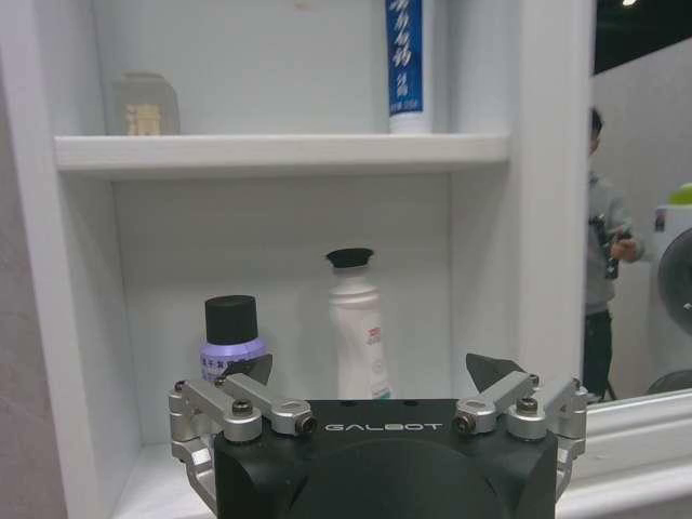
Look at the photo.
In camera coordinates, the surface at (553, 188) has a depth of 26.6 cm.
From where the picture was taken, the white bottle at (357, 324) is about 31.7 cm away.
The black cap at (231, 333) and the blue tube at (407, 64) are 23.8 cm apart.
